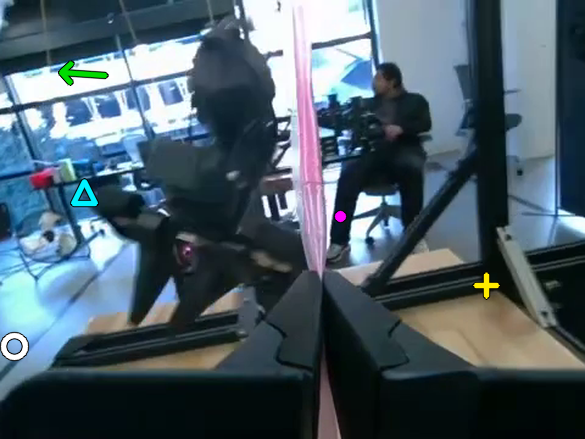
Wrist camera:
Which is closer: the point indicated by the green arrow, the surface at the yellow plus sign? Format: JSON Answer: {"value": "surface at the yellow plus sign"}
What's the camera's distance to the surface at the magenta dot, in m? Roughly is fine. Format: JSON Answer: {"value_m": 2.8}
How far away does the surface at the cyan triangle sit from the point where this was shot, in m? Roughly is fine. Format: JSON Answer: {"value_m": 4.0}
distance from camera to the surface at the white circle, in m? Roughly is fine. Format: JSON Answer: {"value_m": 2.5}
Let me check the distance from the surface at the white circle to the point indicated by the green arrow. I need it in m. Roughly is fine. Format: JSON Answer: {"value_m": 2.8}
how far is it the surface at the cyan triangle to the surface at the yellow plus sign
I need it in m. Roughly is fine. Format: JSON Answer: {"value_m": 4.1}
